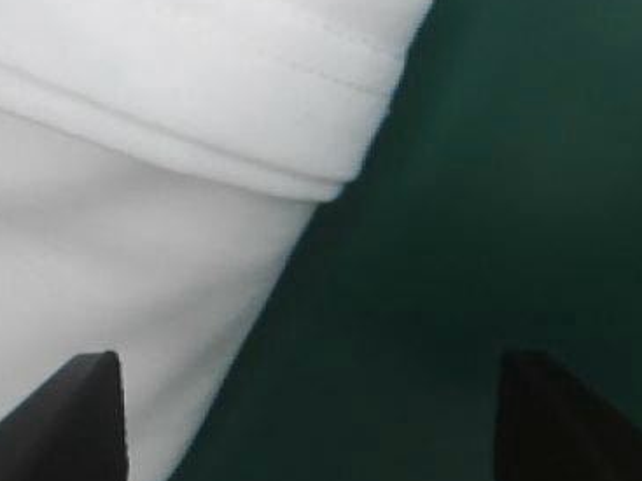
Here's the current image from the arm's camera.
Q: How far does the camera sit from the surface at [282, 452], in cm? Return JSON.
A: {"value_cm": 18}
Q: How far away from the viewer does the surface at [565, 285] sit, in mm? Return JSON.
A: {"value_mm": 146}
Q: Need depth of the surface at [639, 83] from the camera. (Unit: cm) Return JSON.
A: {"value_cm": 14}
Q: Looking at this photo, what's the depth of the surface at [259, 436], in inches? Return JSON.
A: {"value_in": 7}
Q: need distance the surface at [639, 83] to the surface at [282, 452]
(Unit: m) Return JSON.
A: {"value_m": 0.10}
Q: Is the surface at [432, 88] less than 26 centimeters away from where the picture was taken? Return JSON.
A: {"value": true}
